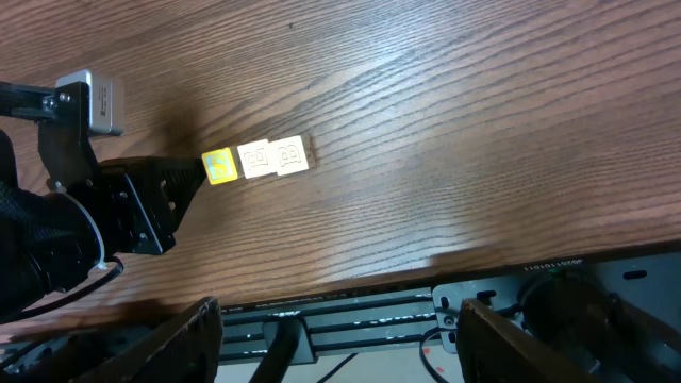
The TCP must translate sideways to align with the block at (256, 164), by 3 in left.
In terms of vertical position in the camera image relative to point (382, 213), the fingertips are further down.
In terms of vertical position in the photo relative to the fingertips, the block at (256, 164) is further up.
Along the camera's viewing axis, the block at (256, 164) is 12 in out.
